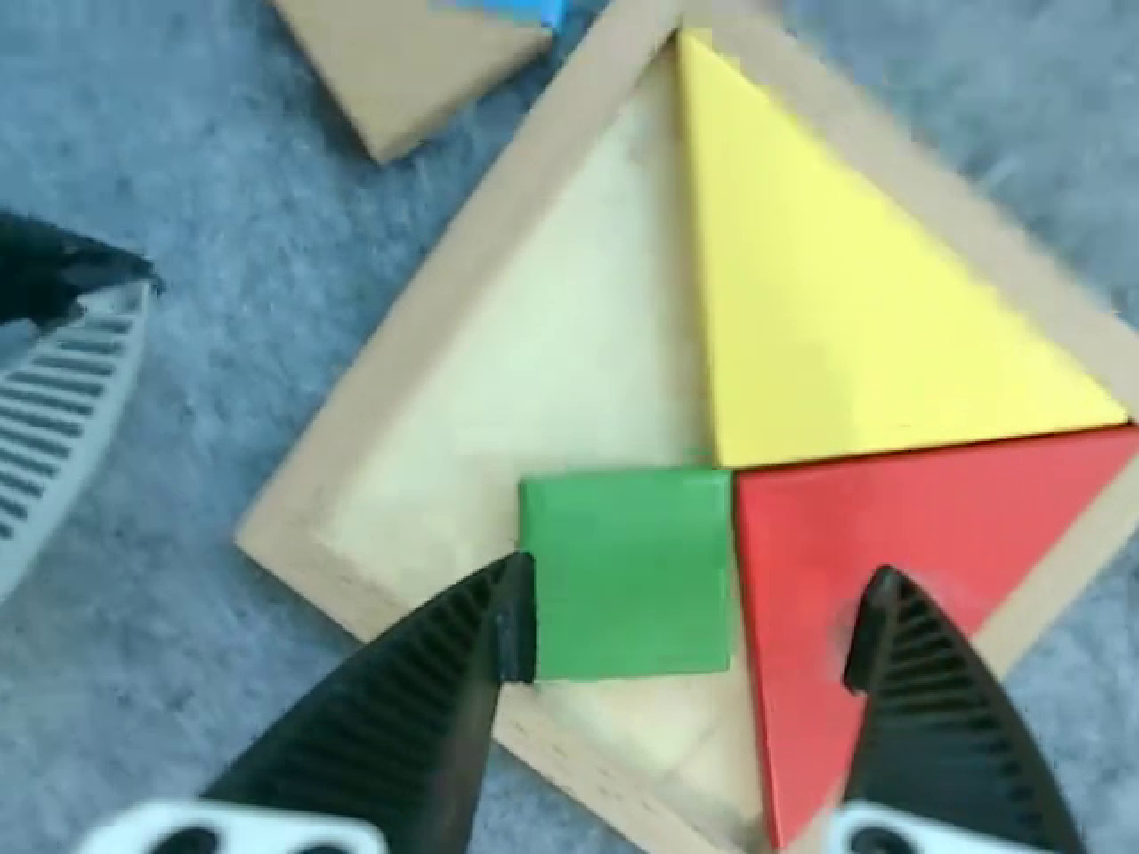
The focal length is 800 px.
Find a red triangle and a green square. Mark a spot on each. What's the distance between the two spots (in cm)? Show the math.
Red triangle: pixel (963, 516), depth ≈ 13.3 cm
Green square: pixel (630, 547), depth ≈ 13.4 cm
Gap across the image ≈ 5.5 cm
Depth gap = 13.4 − 13.3 = 0.1 cm
Straight-line distance = √(gap across the image² + depth gap²) = √(5.5² + 0.1²) = 5.5 cm
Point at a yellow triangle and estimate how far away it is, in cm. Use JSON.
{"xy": [856, 338], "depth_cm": 12.9}
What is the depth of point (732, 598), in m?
0.137
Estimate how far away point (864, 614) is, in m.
0.111
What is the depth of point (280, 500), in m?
0.136
